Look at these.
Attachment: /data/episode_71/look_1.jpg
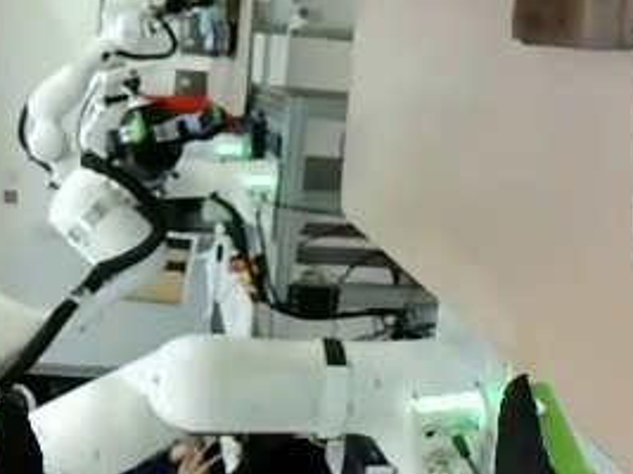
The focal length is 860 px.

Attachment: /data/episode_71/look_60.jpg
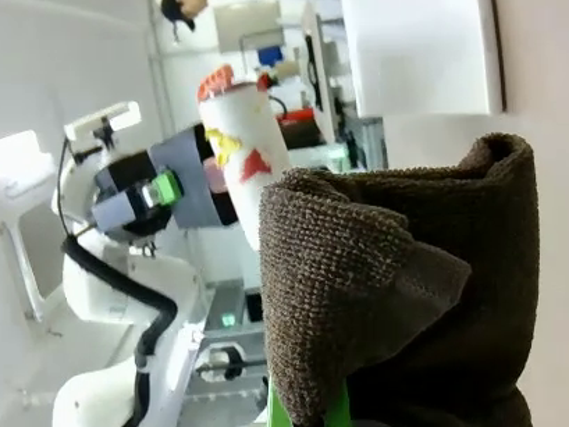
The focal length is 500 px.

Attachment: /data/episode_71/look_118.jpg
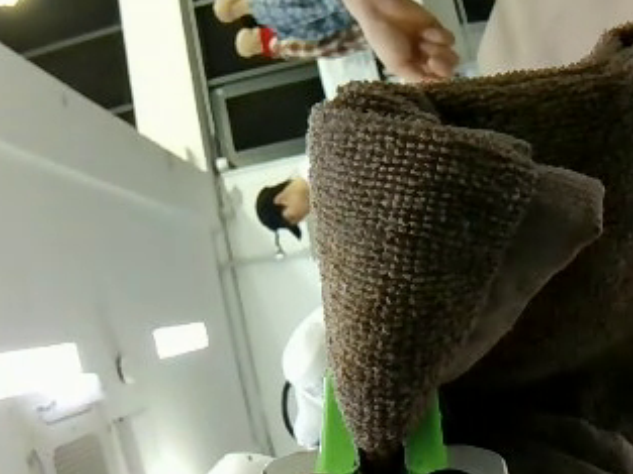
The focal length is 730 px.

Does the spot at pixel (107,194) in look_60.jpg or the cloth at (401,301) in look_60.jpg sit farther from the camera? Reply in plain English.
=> I think the spot at pixel (107,194) in look_60.jpg.
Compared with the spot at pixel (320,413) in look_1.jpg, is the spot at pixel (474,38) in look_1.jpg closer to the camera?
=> Yes
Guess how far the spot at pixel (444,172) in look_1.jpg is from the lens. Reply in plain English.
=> That's 79.1 centimetres.
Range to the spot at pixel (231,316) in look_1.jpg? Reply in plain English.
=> Roughly 277.8 centimetres from the viewpoint.
